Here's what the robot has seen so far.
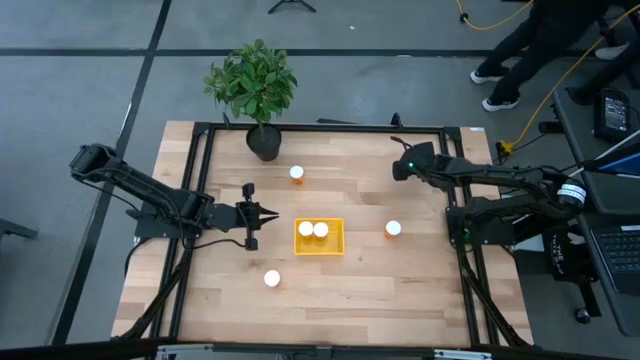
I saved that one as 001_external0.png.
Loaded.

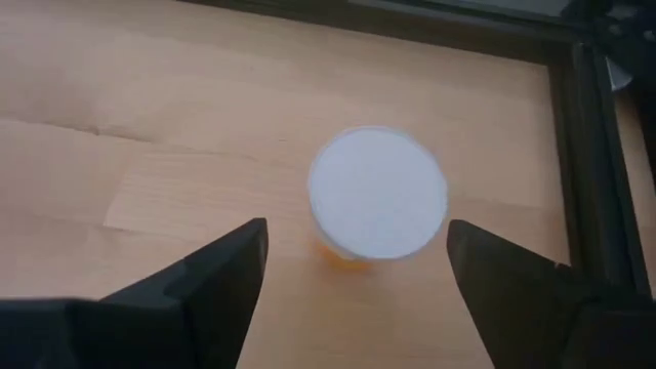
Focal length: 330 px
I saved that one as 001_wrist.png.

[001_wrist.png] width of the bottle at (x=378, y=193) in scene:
4.8 centimetres
